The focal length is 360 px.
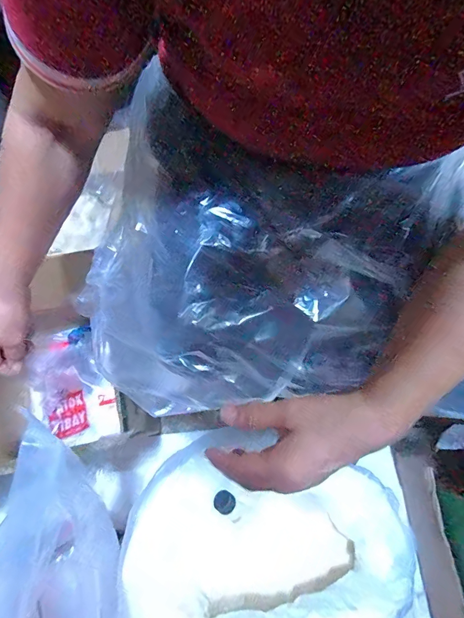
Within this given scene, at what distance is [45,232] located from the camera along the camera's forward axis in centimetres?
40.2

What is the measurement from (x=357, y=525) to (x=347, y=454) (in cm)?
39.9

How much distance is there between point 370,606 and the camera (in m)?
0.482

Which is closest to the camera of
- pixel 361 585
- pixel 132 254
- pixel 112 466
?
pixel 132 254

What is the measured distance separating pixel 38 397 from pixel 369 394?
2.002 feet

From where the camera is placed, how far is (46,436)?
38.6cm

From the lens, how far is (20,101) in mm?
316

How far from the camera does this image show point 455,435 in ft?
1.646

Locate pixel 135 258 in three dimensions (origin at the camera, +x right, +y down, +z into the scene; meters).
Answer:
(-0.118, -0.061, 0.444)

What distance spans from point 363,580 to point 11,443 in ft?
1.924

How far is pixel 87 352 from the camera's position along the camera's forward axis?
0.728m

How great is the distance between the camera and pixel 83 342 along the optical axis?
74.1 cm

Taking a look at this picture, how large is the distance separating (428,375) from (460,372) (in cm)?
2.5

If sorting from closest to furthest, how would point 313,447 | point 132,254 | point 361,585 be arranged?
1. point 313,447
2. point 132,254
3. point 361,585

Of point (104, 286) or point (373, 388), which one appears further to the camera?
point (104, 286)

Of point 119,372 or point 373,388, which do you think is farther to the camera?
point 119,372

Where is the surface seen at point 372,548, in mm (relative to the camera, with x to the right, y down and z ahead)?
(210, 358, 548)

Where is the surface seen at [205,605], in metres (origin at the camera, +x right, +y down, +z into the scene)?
(-0.043, 0.474, 0.585)

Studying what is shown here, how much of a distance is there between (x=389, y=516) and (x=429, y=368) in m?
0.404

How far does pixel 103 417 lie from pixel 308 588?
0.452 meters

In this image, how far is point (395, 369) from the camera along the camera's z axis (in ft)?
0.985

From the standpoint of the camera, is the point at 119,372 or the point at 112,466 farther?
the point at 112,466

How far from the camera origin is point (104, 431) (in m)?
0.673
